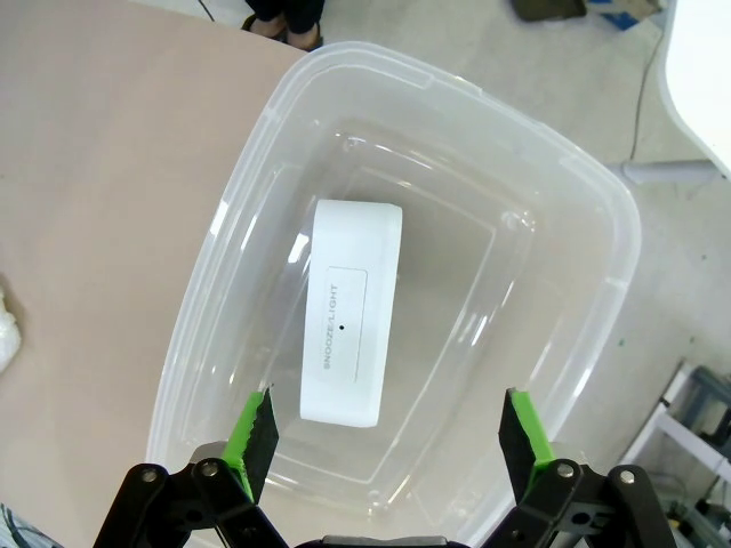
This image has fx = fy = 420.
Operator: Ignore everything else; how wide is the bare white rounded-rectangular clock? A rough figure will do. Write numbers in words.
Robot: five centimetres
